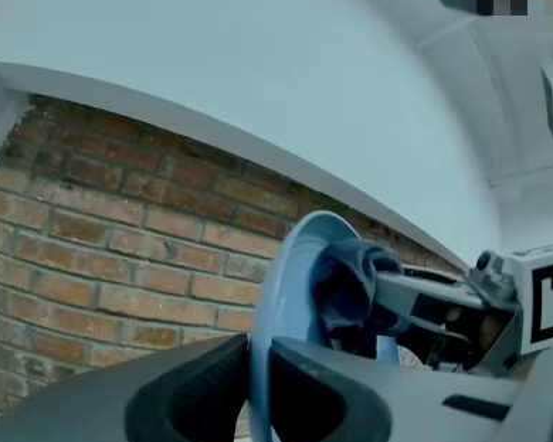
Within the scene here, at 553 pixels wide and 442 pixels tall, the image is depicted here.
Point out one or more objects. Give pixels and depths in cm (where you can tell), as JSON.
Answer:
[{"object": "blue plate", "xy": [294, 286]}, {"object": "brick wall", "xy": [115, 272], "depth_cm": 32.3}]

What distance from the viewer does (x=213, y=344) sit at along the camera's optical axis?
0.085 metres

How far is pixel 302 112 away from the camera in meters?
0.415

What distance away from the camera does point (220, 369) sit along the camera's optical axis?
74mm

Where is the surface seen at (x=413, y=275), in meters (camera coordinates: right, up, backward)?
(0.137, -0.052, -0.195)

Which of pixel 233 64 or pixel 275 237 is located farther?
pixel 275 237

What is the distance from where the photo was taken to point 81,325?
269 millimetres

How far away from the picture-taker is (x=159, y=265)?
0.371m

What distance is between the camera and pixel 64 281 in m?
0.266

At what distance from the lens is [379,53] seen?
0.693 m

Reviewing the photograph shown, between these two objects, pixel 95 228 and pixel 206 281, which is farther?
pixel 206 281

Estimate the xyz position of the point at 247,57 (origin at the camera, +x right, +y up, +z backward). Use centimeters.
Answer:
(-4.6, 31.8, -35.7)

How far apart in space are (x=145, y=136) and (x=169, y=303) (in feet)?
1.167

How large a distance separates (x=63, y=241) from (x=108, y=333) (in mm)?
196

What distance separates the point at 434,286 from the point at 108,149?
1.755ft

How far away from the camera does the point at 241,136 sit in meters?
0.366

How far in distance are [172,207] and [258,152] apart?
20.8 cm
